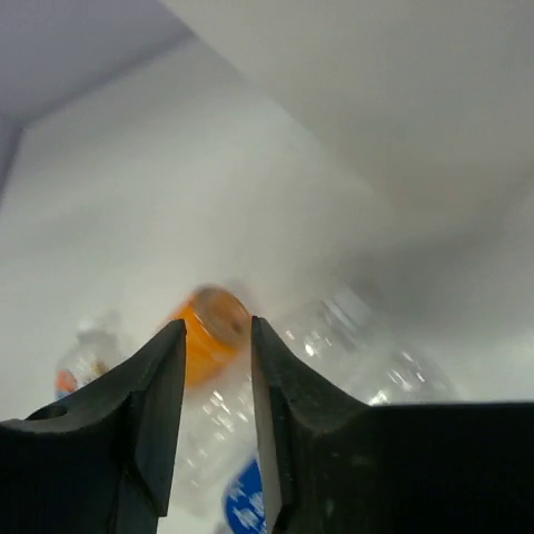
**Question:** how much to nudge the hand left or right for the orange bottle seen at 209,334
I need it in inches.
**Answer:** Best guess: 0.5 in left.

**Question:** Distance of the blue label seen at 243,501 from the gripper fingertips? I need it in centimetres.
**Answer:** That's about 18.6 cm.

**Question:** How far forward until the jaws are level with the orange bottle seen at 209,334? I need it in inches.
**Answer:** 3.9 in more.

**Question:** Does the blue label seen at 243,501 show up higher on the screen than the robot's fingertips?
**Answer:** No.

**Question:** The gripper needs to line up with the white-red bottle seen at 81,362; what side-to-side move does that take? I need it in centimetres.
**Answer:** 14.4 cm left, roughly.

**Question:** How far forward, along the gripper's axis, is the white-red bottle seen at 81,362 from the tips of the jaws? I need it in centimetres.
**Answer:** About 12.7 cm along the axis.

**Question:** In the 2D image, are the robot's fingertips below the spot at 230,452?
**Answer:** No.

